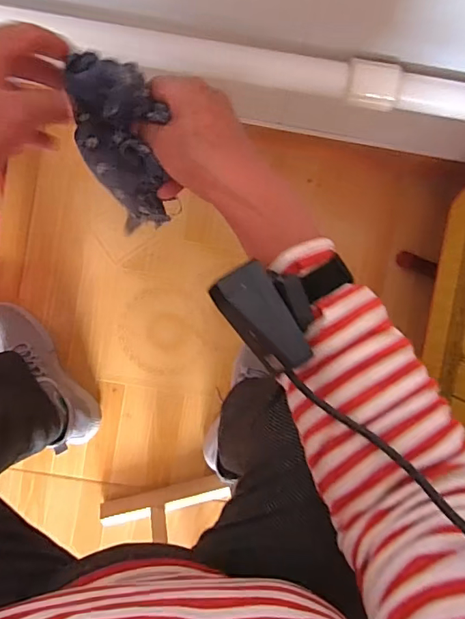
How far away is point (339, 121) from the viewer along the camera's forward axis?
61.7cm

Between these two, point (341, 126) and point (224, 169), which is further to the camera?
point (341, 126)

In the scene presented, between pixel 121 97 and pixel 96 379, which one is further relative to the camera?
pixel 96 379

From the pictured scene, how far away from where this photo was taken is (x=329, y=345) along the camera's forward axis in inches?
11.27

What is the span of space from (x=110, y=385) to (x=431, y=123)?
0.617 meters

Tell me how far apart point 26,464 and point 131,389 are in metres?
0.212

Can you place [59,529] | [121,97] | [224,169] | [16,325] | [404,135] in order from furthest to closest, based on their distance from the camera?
[59,529], [16,325], [404,135], [121,97], [224,169]

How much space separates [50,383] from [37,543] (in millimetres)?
282

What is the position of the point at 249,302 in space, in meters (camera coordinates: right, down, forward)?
(0.010, -0.004, 0.275)

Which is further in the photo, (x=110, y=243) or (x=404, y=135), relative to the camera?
(x=110, y=243)

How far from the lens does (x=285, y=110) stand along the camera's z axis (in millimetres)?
612

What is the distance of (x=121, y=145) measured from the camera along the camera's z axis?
1.174 ft

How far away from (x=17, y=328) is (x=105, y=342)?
0.135 meters

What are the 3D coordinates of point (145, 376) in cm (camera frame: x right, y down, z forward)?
(-14.6, 11.1, 79.4)

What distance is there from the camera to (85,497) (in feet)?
2.659

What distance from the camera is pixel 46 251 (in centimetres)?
78.2

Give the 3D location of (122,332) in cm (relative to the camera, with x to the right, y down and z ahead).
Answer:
(-18.3, 3.7, 78.9)

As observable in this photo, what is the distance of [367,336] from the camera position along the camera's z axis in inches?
11.55

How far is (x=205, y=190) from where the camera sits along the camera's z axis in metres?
0.315

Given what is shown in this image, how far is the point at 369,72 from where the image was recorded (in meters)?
0.430

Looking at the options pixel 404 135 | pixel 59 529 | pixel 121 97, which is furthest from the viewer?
pixel 59 529

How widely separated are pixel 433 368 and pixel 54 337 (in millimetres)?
585

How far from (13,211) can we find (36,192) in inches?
1.92
